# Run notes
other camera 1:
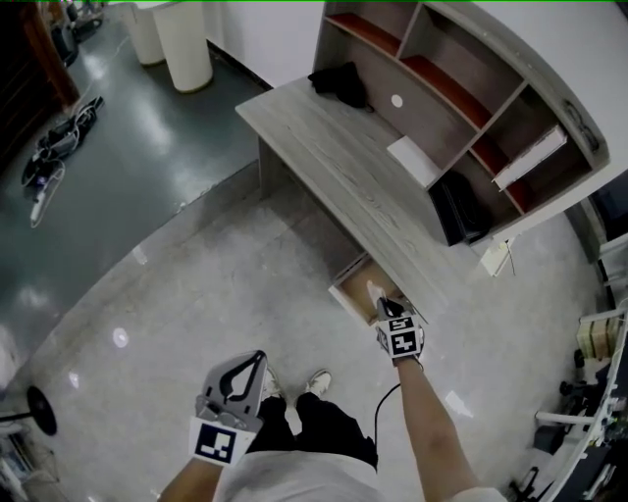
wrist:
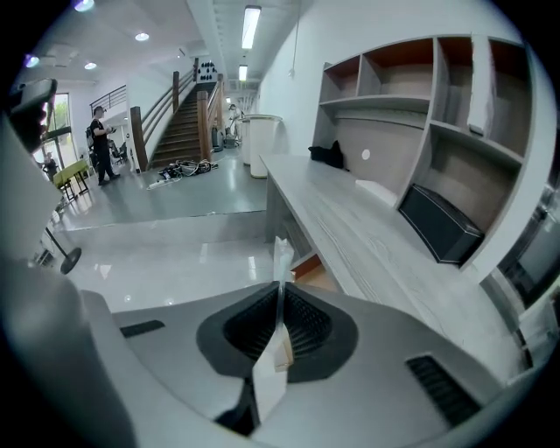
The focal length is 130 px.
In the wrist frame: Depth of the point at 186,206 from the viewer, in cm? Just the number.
102.9

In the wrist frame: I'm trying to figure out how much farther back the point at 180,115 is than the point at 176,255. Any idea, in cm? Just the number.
188.0

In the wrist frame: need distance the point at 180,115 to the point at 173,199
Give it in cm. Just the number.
390.9

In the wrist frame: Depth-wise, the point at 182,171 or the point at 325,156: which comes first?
point at 325,156

